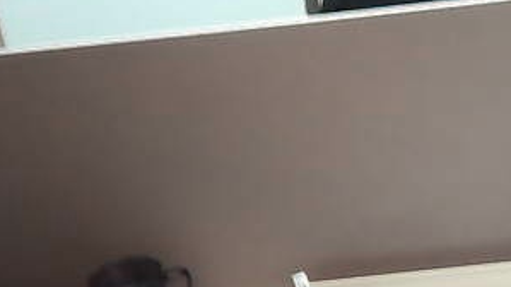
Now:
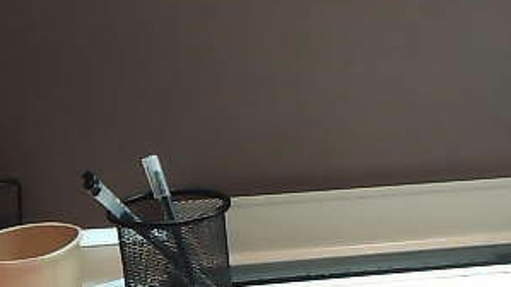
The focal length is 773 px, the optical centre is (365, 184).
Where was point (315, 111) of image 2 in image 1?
[430, 200]
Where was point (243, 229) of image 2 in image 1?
out of view
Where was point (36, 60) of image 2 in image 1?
[195, 173]
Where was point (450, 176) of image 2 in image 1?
out of view
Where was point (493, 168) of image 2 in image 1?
out of view
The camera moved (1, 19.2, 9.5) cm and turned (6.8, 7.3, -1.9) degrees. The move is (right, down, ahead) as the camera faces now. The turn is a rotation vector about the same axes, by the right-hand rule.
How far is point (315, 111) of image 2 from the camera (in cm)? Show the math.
In image 1: (430, 200)
Lens distortion: small
Without the rotation = (430, 200) rotated by (-6.8, -7.3, 1.9) degrees = (329, 293)
Shift in y = 293 − 111 = 182 px
Pixels from centre = 293 − 184 = 109 px
Depth = (focal length × move down − pixels from centre × move ahead) / shift = (773 × 19.2 − 109 × 9.5) / 182 = (14841.6 − 1035.5) / 182 = 13806.1 / 182 = 75.9 cm
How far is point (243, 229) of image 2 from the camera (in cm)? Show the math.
In image 1: out of view, so can't triangulate
Depth by eye ≈ 75.7 cm
